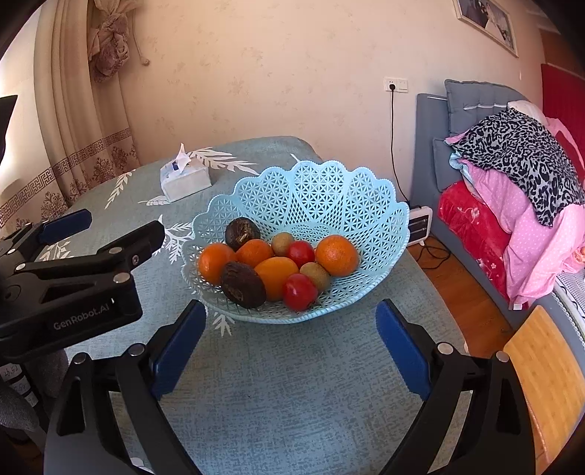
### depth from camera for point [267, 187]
As far as I can tell, point [267, 187] is 28.9 centimeters from the camera.

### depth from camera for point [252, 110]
As far as I can tell, point [252, 110] is 103.9 centimeters from the camera.

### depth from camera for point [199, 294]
As far as I can tell, point [199, 294] is 16.4 centimeters from the camera.

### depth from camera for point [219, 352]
As far as I can tell, point [219, 352] is 16.5 centimeters from the camera.

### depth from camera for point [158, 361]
As far as I can tell, point [158, 361] is 6.1 centimeters from the camera.

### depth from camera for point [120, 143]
As far as I can tell, point [120, 143] is 88.0 centimeters from the camera.

